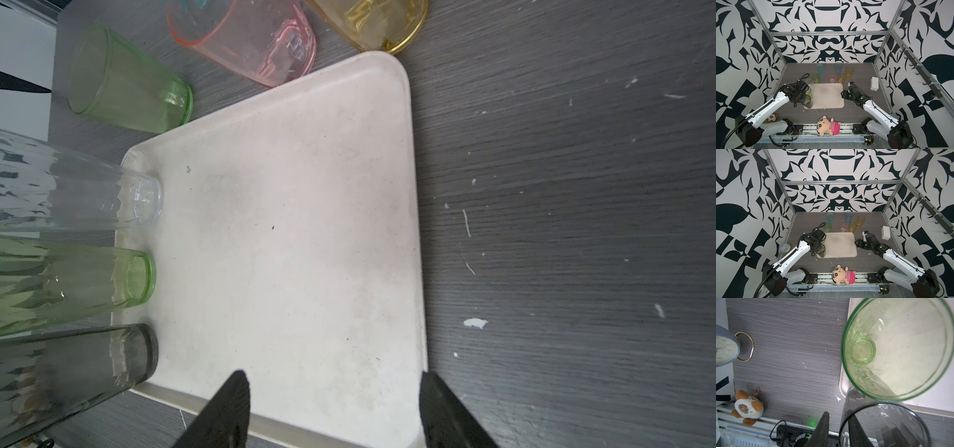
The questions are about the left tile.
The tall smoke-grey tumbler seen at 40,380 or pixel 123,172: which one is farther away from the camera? pixel 123,172
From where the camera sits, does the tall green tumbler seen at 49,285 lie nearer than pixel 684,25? no
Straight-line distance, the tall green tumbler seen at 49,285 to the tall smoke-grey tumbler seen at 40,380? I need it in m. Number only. 0.070
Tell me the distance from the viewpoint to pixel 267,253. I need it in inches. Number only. 10.0
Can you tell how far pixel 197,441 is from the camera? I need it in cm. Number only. 6.3
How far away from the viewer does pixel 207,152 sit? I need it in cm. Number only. 29.8
